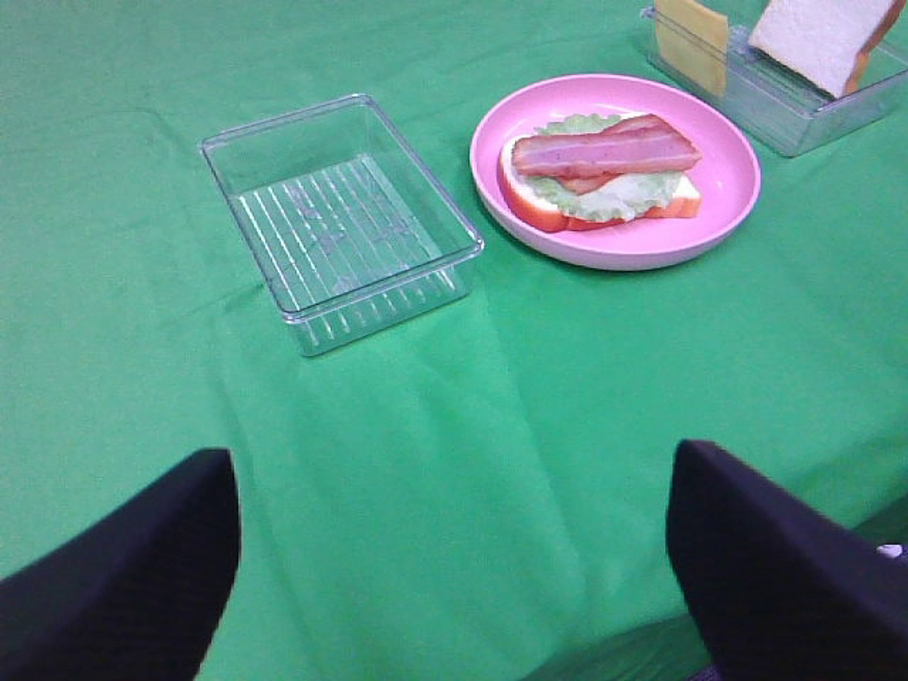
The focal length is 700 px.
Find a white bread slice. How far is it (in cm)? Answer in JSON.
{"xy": [825, 39], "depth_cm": 60.7}
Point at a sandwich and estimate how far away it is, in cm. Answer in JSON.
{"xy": [593, 170], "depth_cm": 50.5}
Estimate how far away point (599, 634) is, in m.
0.336
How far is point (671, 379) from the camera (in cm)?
42.8
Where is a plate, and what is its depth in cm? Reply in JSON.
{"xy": [727, 173], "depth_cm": 53.3}
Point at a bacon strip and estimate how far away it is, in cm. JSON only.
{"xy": [641, 142], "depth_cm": 52.1}
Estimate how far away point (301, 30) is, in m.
0.699
